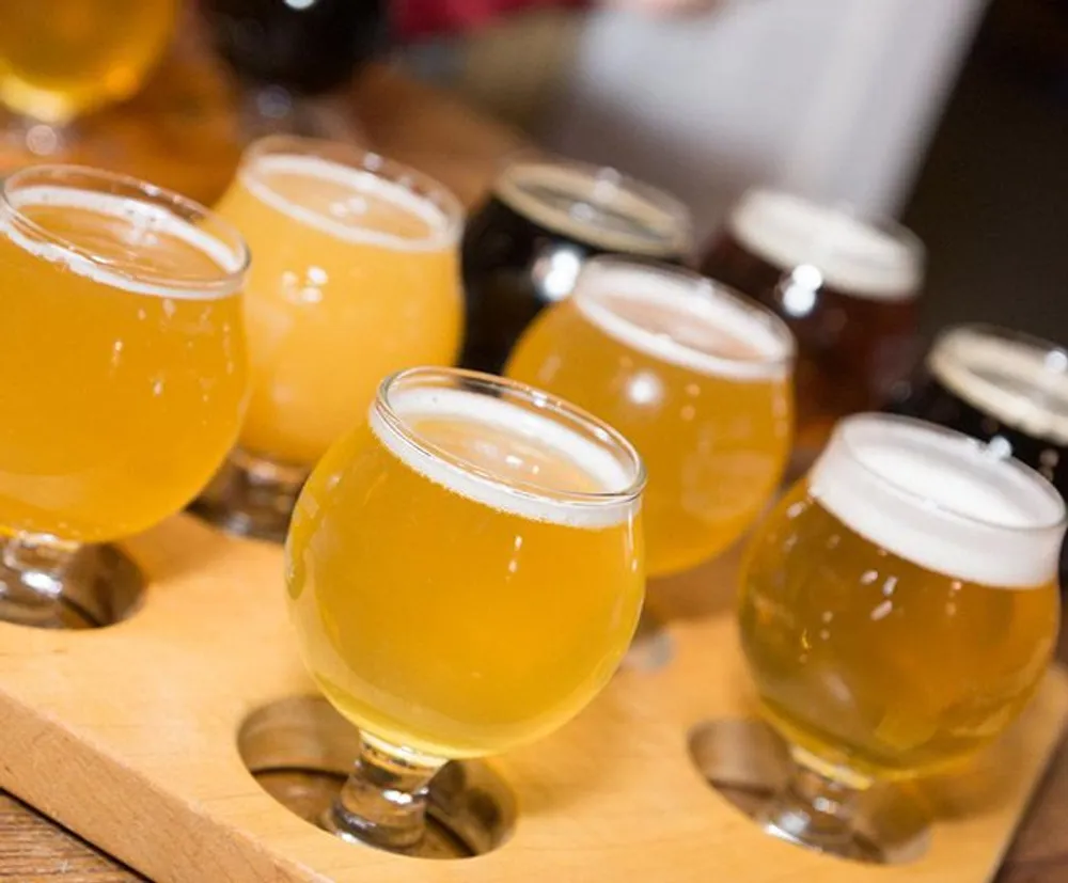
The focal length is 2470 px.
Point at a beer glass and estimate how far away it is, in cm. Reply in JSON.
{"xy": [466, 578], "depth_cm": 43.3}
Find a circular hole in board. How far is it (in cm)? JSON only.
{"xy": [331, 750], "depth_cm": 49.5}
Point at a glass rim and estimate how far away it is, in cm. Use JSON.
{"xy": [543, 409], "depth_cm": 47.1}
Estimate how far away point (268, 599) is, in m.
0.519
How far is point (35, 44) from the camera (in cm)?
68.3
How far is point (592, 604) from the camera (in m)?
0.445
